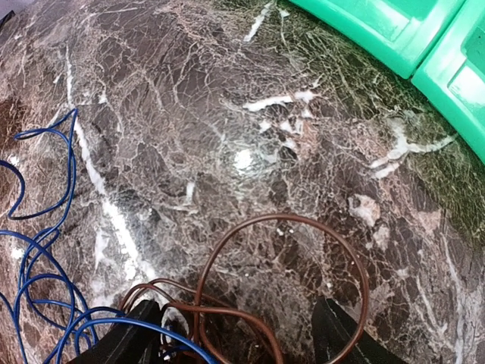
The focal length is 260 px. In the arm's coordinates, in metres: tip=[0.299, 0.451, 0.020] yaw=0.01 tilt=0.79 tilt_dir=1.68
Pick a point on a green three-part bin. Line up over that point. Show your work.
Green three-part bin: at (430, 41)
Going straight down, the gripper lands at: (236, 314)
Gap right in the picture ≈ 0.092 m
Gap up in the picture ≈ 0.104 m
Picture right, in the arm's axes = (cos(yaw), sin(yaw)) = (cos(0.01), sin(0.01)) = (1.000, 0.010)
Picture up, in the arm's axes = (-sin(yaw), cos(yaw)) = (-0.010, 1.000)
Move = gap right × picture right + gap up × picture up = 0.092 × (1.000, 0.010) + 0.104 × (-0.010, 1.000) = (0.091, 0.105) m
Target = tip + move = (0.299, 0.451) + (0.091, 0.105) = (0.390, 0.556) m
Distance to move = √(0.091² + 0.105²) = 0.139 m
Lined up before the move (within 0.02 m)? 0.139 ≥ 0.02, so no
